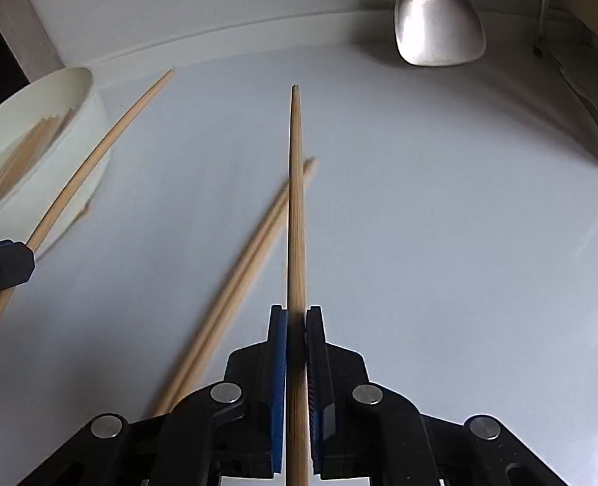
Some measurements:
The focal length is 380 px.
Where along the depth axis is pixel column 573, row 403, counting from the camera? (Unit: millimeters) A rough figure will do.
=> Estimated at 152 mm.
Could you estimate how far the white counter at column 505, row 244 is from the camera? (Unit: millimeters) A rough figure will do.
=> 219 mm, roughly.
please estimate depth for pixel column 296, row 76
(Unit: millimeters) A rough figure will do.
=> Approximately 375 mm.
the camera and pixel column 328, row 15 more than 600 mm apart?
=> No.
